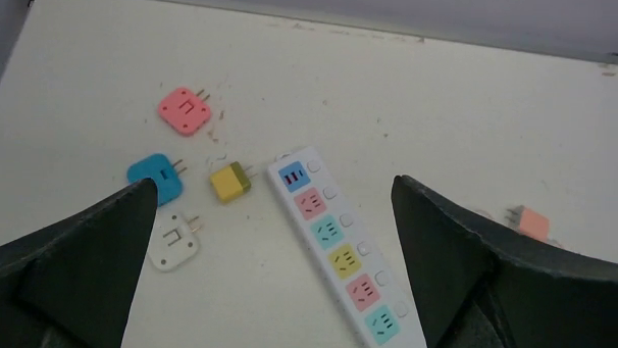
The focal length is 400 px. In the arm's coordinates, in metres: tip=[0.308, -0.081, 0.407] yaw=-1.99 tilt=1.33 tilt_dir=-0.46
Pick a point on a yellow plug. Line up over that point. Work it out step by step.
Yellow plug: at (232, 182)
Spot straight below the gripper: (232, 283)
Gap right in the image ≈ -0.010 m
Gap up in the image ≈ 0.120 m
Image right, in the arm's axes = (cos(yaw), sin(yaw)) = (cos(-1.99), sin(-1.99)) = (-0.407, -0.913)
Image up, in the arm's axes = (-sin(yaw), cos(yaw)) = (0.913, -0.407)
Move = gap right * image right + gap up * image up = -0.010 * (-0.407, -0.913) + 0.120 * (0.913, -0.407) = (0.114, -0.040) m
New position = tip + move = (0.308, -0.081) + (0.114, -0.040) = (0.422, -0.121) m
Length of the move = sqrt(0.114^2 + (-0.040)^2) = 0.121 m
Lined up already (within 0.02 m)? 0.121 >= 0.02, so no
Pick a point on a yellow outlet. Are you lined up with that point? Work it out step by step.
Yellow outlet: at (345, 260)
Spot straight below the gripper: (232, 283)
Gap right in the image ≈ 0.137 m
Gap up in the image ≈ 0.026 m
Image right, in the arm's axes = (cos(yaw), sin(yaw)) = (cos(-1.99), sin(-1.99)) = (-0.407, -0.913)
Image up, in the arm's axes = (-sin(yaw), cos(yaw)) = (0.913, -0.407)
Move = gap right * image right + gap up * image up = 0.137 * (-0.407, -0.913) + 0.026 * (0.913, -0.407) = (-0.032, -0.136) m
New position = tip + move = (0.308, -0.081) + (-0.032, -0.136) = (0.276, -0.217) m
Length of the move = sqrt((-0.032)^2 + (-0.136)^2) = 0.140 m
Lined up (within 0.02 m)? 0.140 >= 0.02, so no
